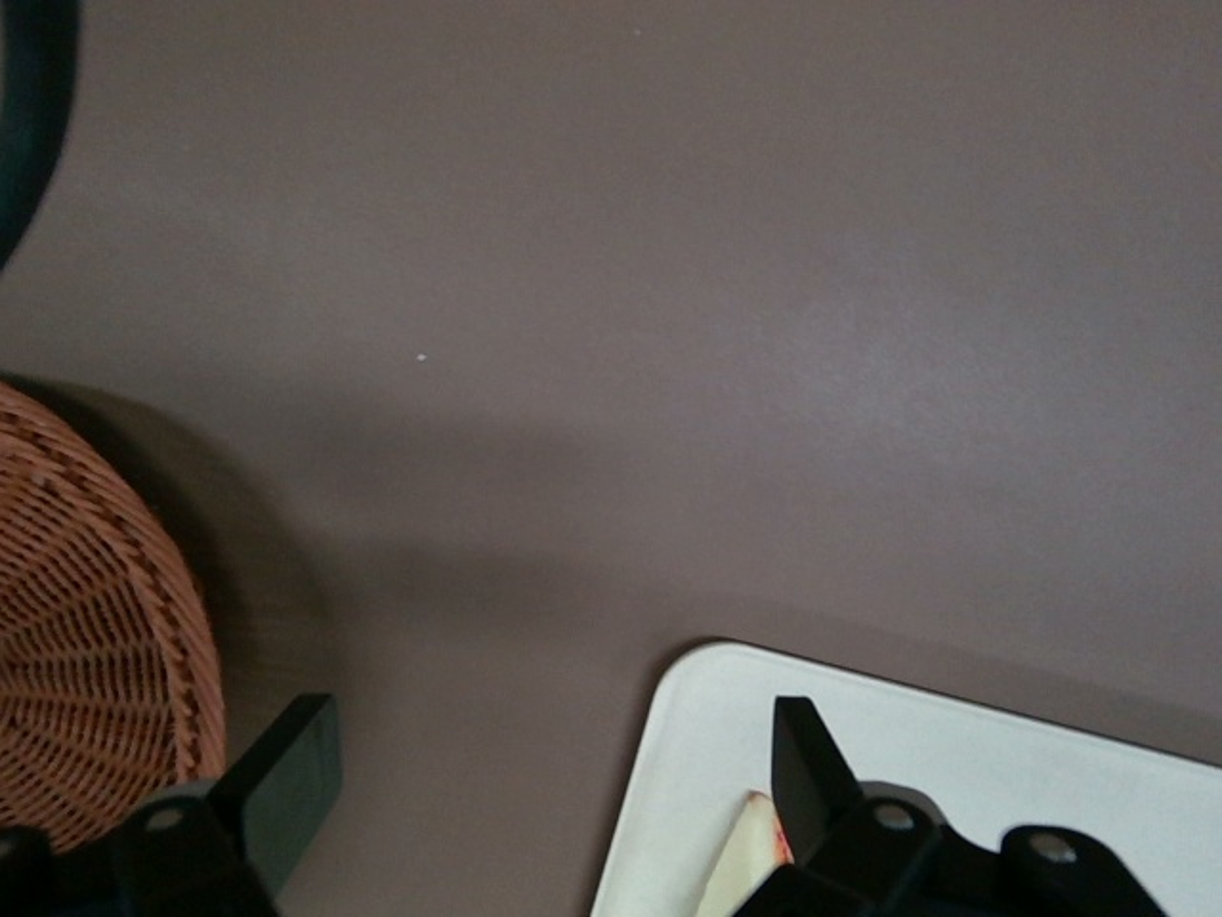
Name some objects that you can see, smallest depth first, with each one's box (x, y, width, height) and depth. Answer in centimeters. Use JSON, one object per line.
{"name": "brown wicker basket", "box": [0, 384, 225, 466], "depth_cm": 32.4}
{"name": "white cutting board", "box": [592, 644, 630, 273], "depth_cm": 34.1}
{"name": "apple slice", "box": [695, 791, 97, 126], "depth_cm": 34.6}

